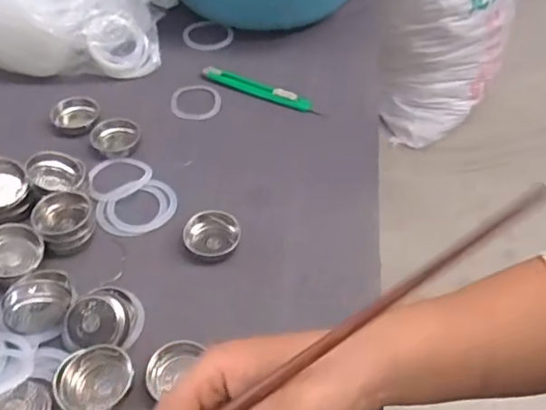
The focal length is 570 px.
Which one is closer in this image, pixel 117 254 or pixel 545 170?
pixel 117 254

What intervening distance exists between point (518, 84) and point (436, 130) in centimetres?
36.3

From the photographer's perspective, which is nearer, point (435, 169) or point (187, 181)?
point (187, 181)

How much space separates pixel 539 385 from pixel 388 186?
4.088 feet

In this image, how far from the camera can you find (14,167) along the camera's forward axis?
19.07 inches

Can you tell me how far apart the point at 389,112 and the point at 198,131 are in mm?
1109

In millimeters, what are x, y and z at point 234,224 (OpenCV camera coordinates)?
(-31, 16, 466)

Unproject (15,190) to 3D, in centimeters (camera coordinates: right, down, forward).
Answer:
(-21.5, -1.2, 47.4)

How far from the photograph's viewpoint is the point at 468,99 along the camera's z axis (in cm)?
156.9

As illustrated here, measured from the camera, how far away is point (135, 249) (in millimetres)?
461

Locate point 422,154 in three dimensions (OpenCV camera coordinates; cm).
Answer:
(41.3, -13.9, 156.8)

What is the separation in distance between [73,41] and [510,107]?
1360 mm

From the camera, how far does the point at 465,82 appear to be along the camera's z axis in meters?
1.535

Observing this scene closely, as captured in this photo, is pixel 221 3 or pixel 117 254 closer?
pixel 117 254

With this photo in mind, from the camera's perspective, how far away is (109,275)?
448 millimetres

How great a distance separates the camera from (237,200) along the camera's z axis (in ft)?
1.579

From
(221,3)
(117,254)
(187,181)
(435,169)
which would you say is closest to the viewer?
(117,254)

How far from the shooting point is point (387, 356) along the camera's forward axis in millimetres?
265

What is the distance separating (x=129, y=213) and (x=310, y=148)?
17.8 cm

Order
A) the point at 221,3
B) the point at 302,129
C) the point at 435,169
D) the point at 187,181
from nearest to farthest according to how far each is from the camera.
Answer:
the point at 187,181
the point at 302,129
the point at 221,3
the point at 435,169

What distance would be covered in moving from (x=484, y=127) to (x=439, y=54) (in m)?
0.259

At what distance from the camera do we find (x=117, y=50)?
60.7 centimetres

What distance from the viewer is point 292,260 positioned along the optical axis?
0.461 metres
